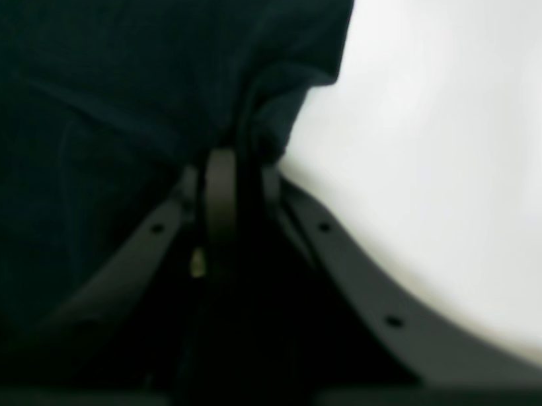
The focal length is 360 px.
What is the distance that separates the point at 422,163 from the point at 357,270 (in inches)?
1.85

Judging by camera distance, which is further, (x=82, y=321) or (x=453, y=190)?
(x=453, y=190)

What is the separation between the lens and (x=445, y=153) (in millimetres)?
102

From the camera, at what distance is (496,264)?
0.095 meters

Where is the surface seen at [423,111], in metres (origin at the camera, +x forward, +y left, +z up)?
(0.105, -0.042, 0.026)

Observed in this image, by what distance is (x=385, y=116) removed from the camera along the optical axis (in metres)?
0.108

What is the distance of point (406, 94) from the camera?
0.107 metres

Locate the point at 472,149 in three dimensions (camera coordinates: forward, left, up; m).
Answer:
(0.100, -0.053, 0.014)

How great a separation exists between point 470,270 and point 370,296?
4.6 centimetres

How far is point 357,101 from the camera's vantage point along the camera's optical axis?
0.111 metres

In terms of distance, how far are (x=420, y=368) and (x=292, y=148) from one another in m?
0.073

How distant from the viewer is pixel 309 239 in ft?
0.265

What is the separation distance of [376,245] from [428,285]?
0.016 m

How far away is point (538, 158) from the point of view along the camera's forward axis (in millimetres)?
95

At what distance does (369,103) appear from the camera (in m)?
0.110

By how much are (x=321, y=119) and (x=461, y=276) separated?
0.192 ft

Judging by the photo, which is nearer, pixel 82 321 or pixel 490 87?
pixel 82 321

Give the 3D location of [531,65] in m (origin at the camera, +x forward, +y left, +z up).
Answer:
(0.097, -0.067, 0.035)

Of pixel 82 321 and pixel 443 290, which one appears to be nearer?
pixel 82 321

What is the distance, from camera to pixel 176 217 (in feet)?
0.287

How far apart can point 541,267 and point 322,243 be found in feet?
0.182
